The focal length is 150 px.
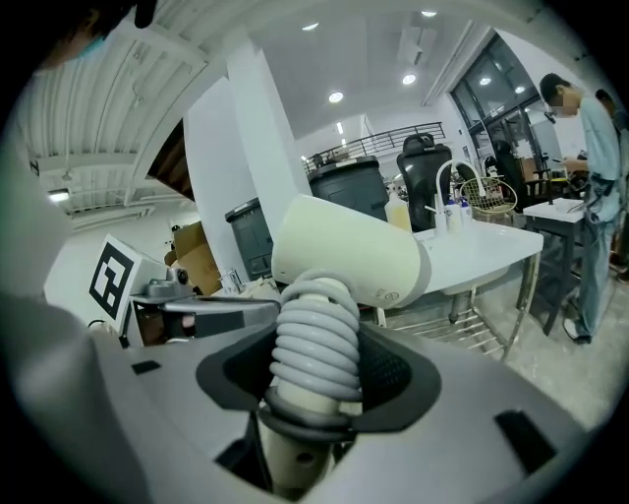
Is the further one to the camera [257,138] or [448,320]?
[448,320]

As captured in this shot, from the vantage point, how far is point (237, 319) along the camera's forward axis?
10.9cm

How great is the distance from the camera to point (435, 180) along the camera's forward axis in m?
0.954

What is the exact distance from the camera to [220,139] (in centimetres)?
108.9

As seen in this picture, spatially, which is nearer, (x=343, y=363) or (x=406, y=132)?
(x=343, y=363)

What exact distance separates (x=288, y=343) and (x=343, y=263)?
6.4cm

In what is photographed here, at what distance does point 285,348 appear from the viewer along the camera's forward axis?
0.248 feet

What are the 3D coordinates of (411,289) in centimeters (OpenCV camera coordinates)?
(8.0, 3.3, 11.1)

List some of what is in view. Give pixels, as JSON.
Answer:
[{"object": "coiled grey cord", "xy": [314, 340]}]

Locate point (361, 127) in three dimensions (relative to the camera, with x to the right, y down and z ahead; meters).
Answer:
(1.808, -5.076, 4.907)

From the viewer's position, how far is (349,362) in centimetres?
7.4

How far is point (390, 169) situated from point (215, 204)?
243.29 inches

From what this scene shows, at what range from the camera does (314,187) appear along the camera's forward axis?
3.047 feet

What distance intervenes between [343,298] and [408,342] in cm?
4.7

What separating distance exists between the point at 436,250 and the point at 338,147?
606.4cm

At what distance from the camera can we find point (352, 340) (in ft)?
0.277

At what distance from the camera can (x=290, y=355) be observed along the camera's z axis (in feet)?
0.235
